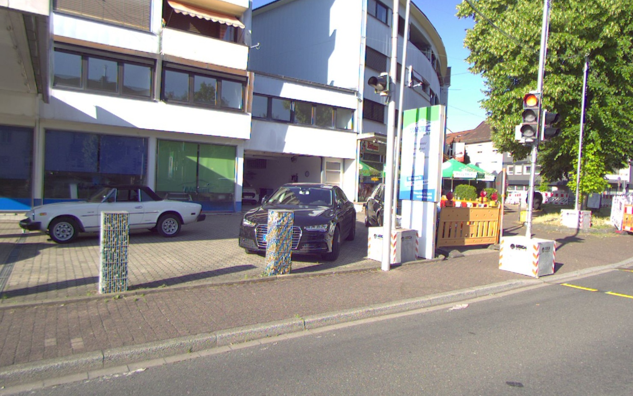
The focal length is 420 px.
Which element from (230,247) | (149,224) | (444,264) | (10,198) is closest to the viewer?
(444,264)

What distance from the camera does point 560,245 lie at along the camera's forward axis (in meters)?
11.2

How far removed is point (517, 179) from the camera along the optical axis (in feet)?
214

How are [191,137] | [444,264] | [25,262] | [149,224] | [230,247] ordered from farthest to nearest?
1. [191,137]
2. [149,224]
3. [230,247]
4. [444,264]
5. [25,262]

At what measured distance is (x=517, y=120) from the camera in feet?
26.4

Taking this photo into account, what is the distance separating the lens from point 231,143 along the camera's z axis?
1810 cm

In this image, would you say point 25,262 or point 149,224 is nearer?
point 25,262

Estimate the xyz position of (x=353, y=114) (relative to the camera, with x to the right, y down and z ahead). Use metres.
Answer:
(1.92, -4.10, 21.40)

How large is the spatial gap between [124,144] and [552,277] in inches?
571

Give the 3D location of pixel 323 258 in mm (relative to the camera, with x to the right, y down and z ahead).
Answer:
(133, 1111, 8004)

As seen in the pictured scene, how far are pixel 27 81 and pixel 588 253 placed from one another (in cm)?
1589

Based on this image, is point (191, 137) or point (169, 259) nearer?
point (169, 259)

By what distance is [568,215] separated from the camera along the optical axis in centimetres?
1526

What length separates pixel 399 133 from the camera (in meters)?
9.18

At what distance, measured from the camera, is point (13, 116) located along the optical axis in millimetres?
13760

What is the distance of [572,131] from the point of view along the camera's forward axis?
1699cm

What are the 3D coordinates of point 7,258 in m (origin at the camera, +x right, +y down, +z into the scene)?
(-5.37, 1.01, 7.24)

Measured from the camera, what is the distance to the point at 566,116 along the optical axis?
56.0 ft

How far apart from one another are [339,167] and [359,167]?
3.73 ft

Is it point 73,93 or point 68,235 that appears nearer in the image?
point 68,235

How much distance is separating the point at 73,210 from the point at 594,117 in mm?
17603

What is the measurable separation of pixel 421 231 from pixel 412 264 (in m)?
1.26

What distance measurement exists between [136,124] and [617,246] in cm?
1579
